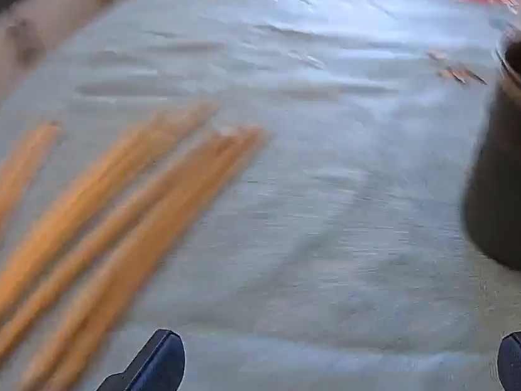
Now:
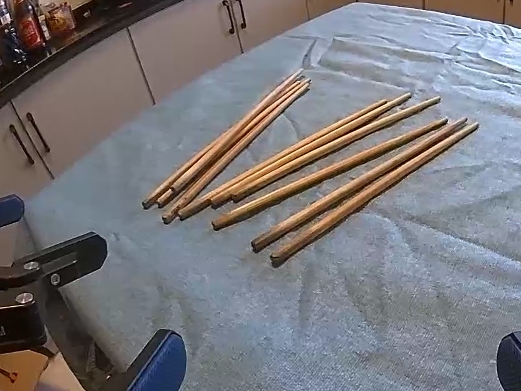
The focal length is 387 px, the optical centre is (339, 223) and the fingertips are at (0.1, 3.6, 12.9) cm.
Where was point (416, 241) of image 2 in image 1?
[201, 361]
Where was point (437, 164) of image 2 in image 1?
[214, 213]
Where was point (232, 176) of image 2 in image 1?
out of view
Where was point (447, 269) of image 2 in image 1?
out of view
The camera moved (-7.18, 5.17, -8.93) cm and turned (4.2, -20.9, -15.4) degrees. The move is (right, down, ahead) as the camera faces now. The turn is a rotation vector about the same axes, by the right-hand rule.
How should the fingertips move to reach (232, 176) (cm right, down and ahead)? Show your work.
Same point in image 1: out of view, so can't triangulate
Depth ≈ 33.1 cm
Right of the camera ≈ -9.4 cm
Down from the camera ≈ -4.1 cm
From the fingertips = (right, down, depth) - fingertips = (-9.4, -4.1, 33.1) - (0.1, 3.6, 12.9) = (-9.5, -7.7, 20.2) cm
Would the fingertips close on that exact spot? no
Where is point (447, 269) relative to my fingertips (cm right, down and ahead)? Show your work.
Same point in image 1: out of view, so can't triangulate
Depth ≈ 24.0 cm
Right of the camera ≈ 6.9 cm
Down from the camera ≈ 3.0 cm
From the fingertips = (right, down, depth) - fingertips = (6.9, 3.0, 24.0) - (0.1, 3.6, 12.9) = (6.8, -0.6, 11.1) cm
Would the fingertips close on that exact spot? no
